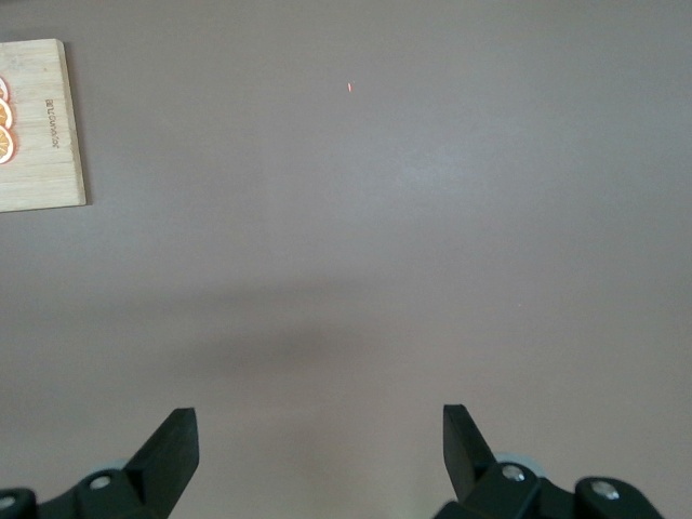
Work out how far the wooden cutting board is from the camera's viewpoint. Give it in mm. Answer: 617 millimeters
